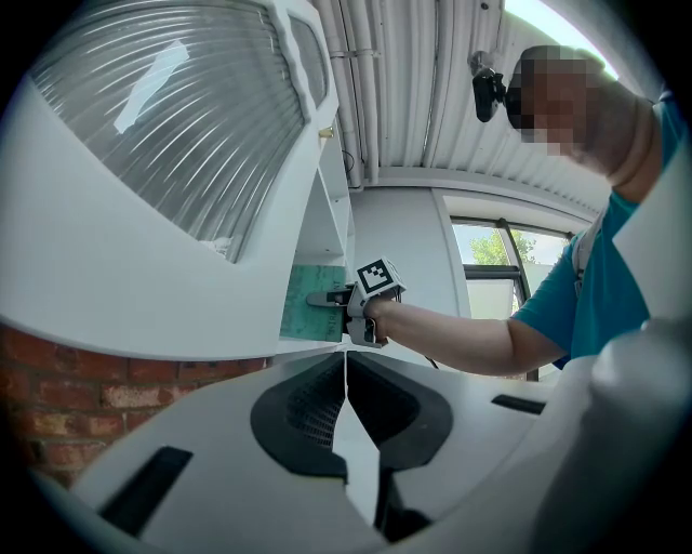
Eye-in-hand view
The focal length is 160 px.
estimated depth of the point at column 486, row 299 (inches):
53.0
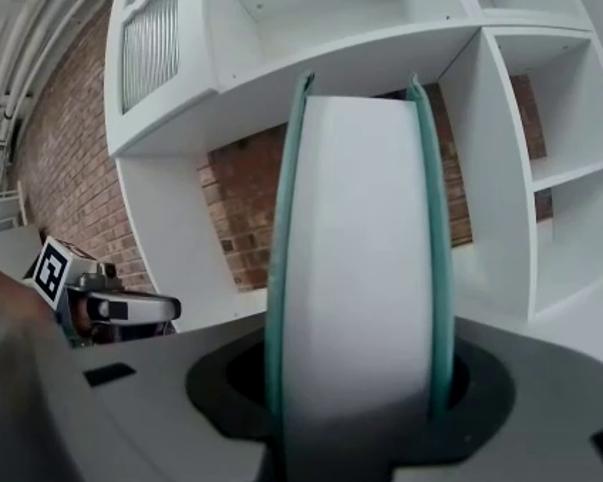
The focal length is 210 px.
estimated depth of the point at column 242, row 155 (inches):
24.4
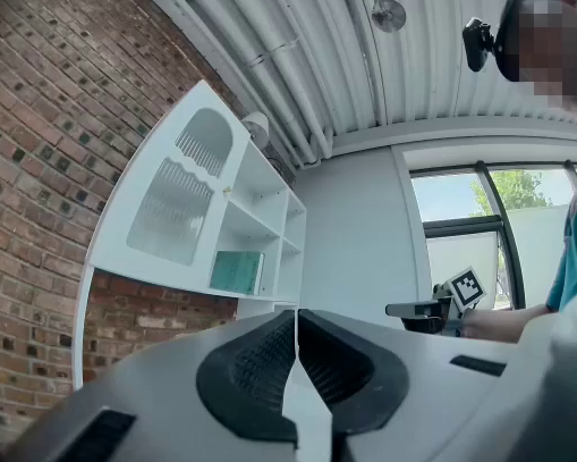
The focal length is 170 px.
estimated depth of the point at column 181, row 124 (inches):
15.7
